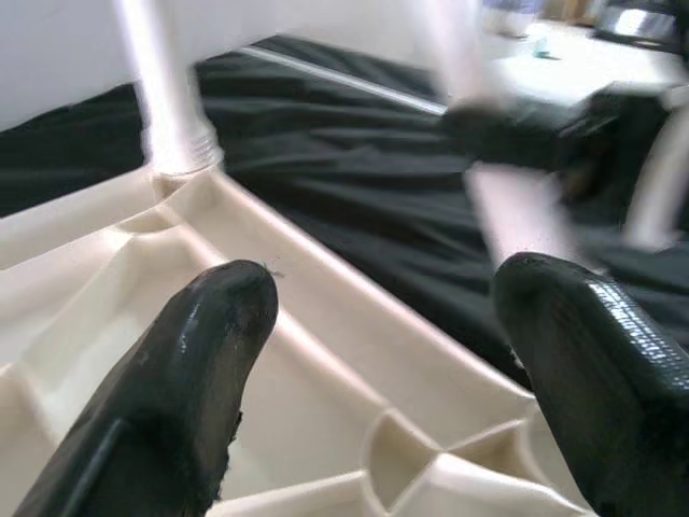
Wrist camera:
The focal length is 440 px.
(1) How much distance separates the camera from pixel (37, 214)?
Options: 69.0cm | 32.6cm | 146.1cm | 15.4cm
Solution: 32.6cm
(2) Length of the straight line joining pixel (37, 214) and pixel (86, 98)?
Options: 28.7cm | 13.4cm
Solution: 28.7cm
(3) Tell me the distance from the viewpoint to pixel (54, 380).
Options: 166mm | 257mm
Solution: 257mm
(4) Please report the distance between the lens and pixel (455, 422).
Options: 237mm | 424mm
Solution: 237mm
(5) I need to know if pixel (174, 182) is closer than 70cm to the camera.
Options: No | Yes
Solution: Yes
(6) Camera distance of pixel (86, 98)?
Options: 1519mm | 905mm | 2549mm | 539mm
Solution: 539mm
